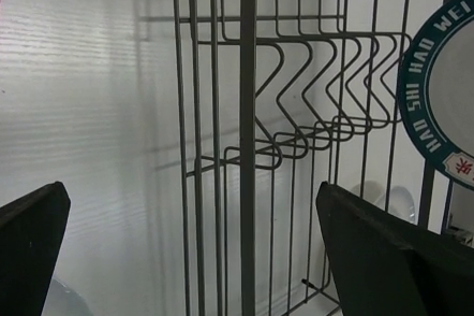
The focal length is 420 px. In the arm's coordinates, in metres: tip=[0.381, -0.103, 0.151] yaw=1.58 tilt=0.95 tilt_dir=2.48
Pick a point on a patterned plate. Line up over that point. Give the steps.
Patterned plate: at (473, 86)
Spot straight below the gripper: (41, 138)
Offset right in the image ≈ 0.289 m
Offset up in the image ≈ 0.023 m
Image right, in the arm's axes = (cos(yaw), sin(yaw)) = (cos(1.58), sin(1.58)) = (-0.009, 1.000)
Image up, in the arm's axes = (-sin(yaw), cos(yaw)) = (-1.000, -0.009)
Move = offset right · image right + offset up · image up = 0.289 · (-0.009, 1.000) + 0.023 · (-1.000, -0.009) = (-0.026, 0.289) m
Goal = tip + move = (0.381, -0.103) + (-0.026, 0.289) = (0.355, 0.186) m
Distance to move = √((-0.026)² + 0.289²) = 0.290 m
Lined up before moving (within 0.02 m)? 0.290 ≥ 0.02, so no
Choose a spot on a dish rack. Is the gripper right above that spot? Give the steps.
Dish rack: at (294, 38)
Spot straight below the gripper: (41, 138)
Offset right in the image ≈ 0.221 m
Offset up in the image ≈ 0.064 m
Image right, in the arm's axes = (cos(yaw), sin(yaw)) = (cos(1.58), sin(1.58)) = (-0.009, 1.000)
Image up, in the arm's axes = (-sin(yaw), cos(yaw)) = (-1.000, -0.009)
Move = offset right · image right + offset up · image up = 0.221 · (-0.009, 1.000) + 0.064 · (-1.000, -0.009) = (-0.066, 0.220) m
Goal = tip + move = (0.381, -0.103) + (-0.066, 0.220) = (0.315, 0.117) m
Distance to move = √((-0.066)² + 0.220²) = 0.230 m
Lined up (within 0.02 m)? 0.230 ≥ 0.02, so no
